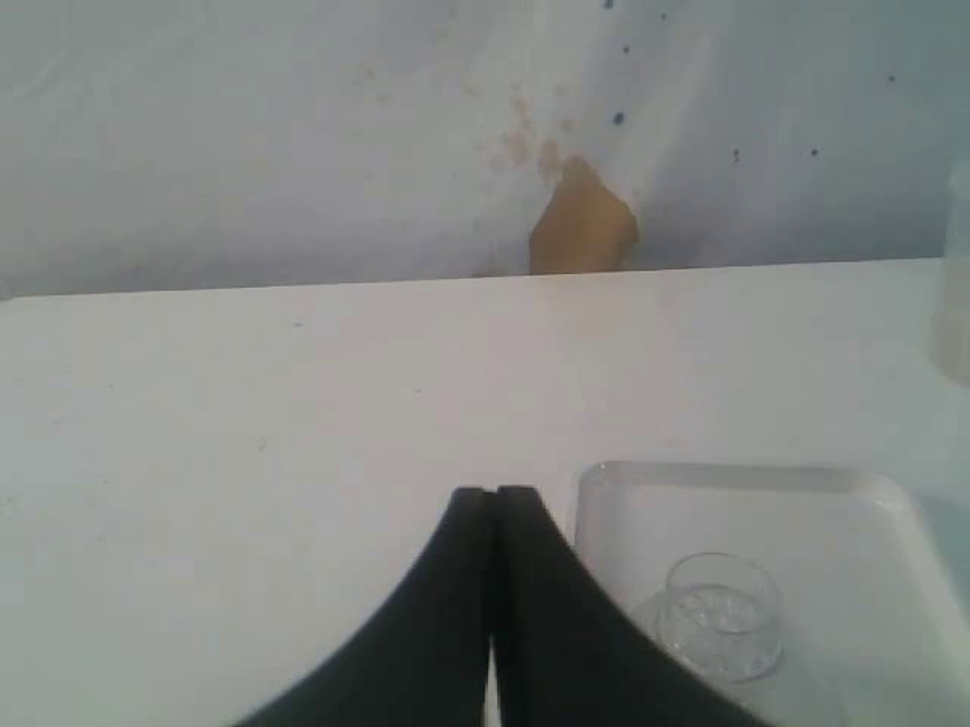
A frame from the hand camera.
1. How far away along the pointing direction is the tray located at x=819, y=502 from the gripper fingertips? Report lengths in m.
about 0.242 m
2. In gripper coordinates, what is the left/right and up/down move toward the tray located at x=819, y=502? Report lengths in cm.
right 17.7 cm / down 15.4 cm
